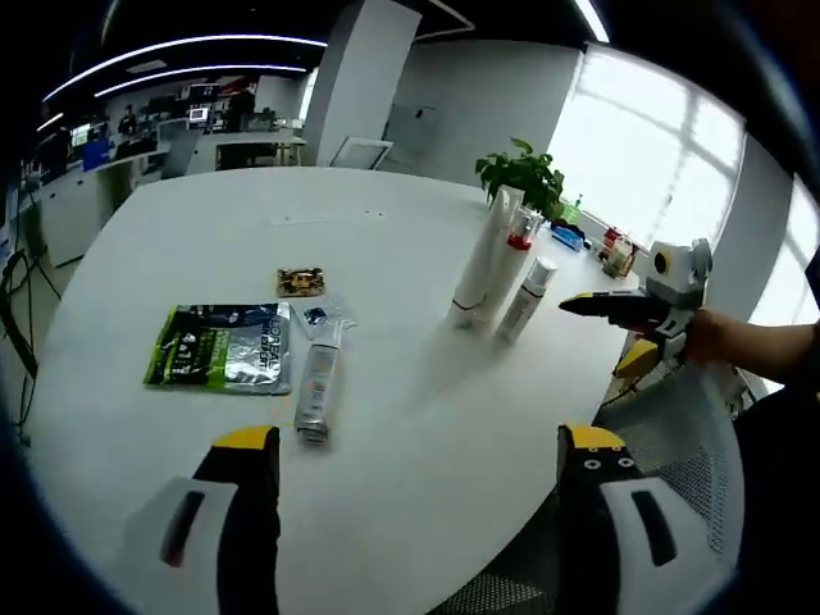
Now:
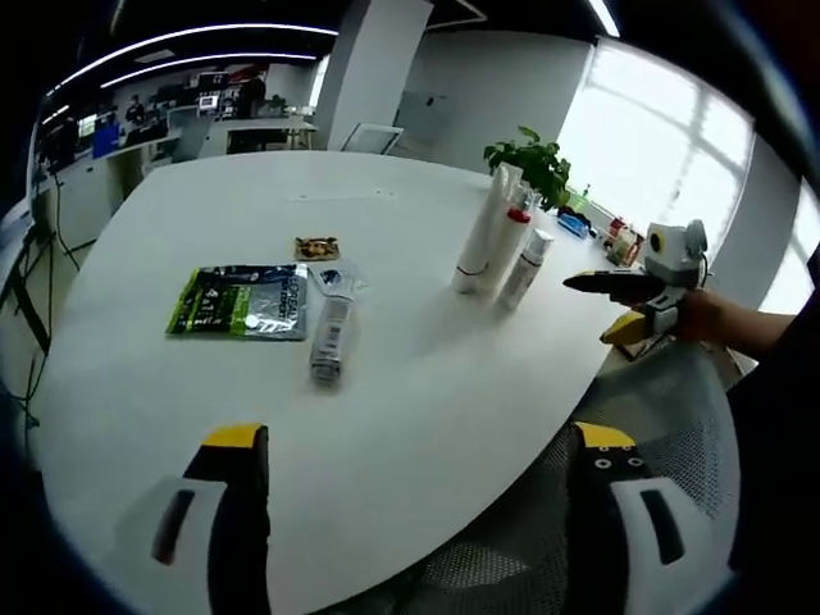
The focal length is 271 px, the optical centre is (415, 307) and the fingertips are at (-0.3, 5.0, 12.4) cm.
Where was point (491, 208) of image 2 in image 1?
[490, 234]
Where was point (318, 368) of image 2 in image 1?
[303, 431]
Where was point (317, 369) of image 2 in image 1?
[302, 432]
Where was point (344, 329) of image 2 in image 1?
[329, 384]
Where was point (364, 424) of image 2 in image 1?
[359, 487]
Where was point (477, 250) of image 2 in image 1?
[475, 282]
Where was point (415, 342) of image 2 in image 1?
[410, 388]
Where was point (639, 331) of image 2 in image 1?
[651, 362]
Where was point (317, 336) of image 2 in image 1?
[301, 393]
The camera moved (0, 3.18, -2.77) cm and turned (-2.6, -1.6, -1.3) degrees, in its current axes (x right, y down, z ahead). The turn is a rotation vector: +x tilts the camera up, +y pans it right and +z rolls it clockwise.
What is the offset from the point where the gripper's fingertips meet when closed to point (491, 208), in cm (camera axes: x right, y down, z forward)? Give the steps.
Match in image 1: (490, 234)
Lens distortion: too large to triangulate
Estimated depth ≈ 29.9 cm
Right of the camera ≈ 9.1 cm
Down from the camera ≈ -11.8 cm
From the fingertips = (right, down, depth) - fingertips = (9.1, -11.8, 29.9) - (-0.3, 5.0, 12.4) = (9.4, -16.8, 17.5) cm
Between the fingers? no
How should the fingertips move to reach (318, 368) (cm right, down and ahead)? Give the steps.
Match in image 1: (303, 431)
Lens distortion: too large to triangulate
Estimated depth ≈ 20.5 cm
Right of the camera ≈ -7.8 cm
Down from the camera ≈ 4.9 cm
From the fingertips = (right, down, depth) - fingertips = (-7.8, 4.9, 20.5) - (-0.3, 5.0, 12.4) = (-7.5, -0.1, 8.1) cm
Between the fingers? no
